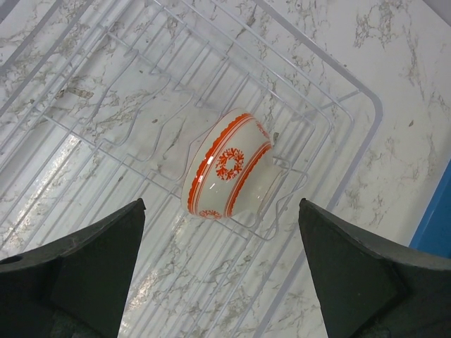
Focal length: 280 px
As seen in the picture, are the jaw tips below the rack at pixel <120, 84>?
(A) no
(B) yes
(B) yes

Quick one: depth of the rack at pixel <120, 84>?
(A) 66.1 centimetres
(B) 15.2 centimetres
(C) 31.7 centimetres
(C) 31.7 centimetres

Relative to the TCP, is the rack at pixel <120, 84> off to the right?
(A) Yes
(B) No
(B) No

